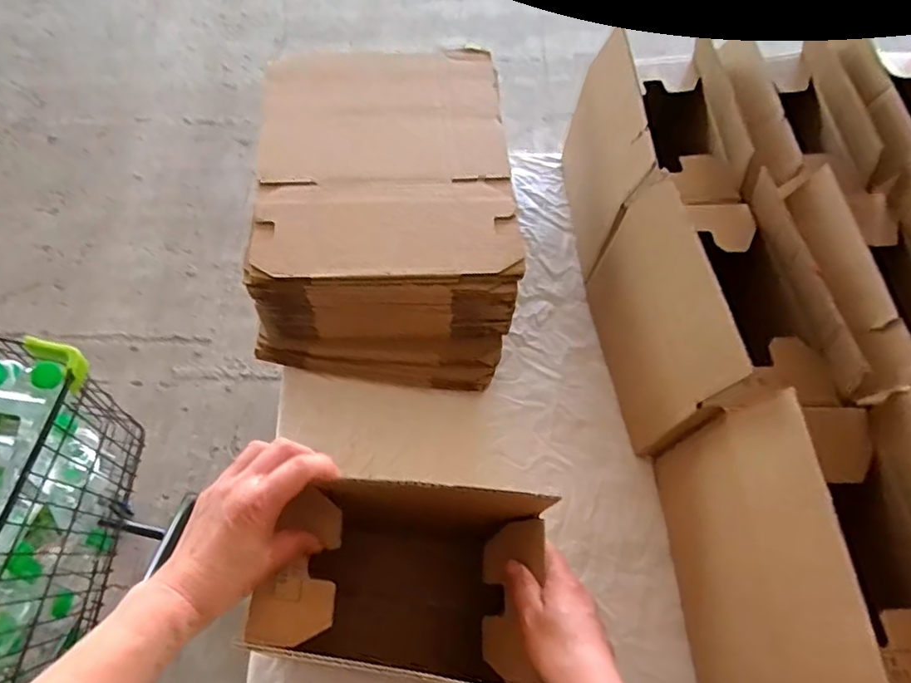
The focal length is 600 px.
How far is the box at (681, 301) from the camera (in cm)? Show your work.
Endpoints: (639, 193), (726, 406)
Real size ≈ 24.2 cm
Size in the image = √((726 - 639)² + (406 - 193)²) = 230 px
Distance = focal length × real size / size in the image = 600 × 24.2 / 230 = 63.1 cm
